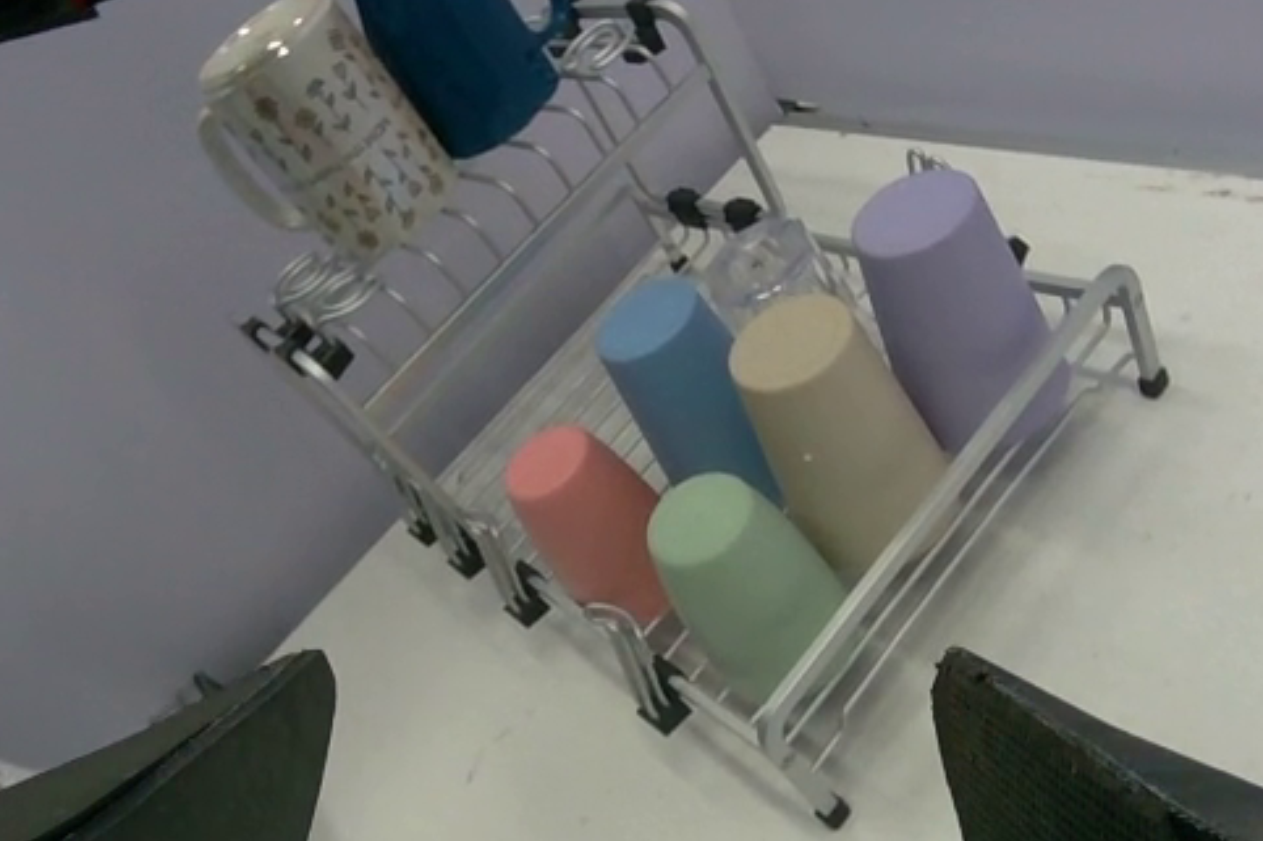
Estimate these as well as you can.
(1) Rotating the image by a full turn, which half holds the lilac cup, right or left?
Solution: Right
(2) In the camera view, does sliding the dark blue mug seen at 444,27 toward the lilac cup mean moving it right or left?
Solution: Right
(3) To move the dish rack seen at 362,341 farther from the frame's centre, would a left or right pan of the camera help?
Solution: Right
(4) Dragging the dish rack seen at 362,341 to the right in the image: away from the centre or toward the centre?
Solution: Toward the centre
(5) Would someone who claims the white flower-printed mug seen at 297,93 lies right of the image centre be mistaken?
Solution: Yes
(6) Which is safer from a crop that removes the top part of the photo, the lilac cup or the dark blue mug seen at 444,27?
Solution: The lilac cup
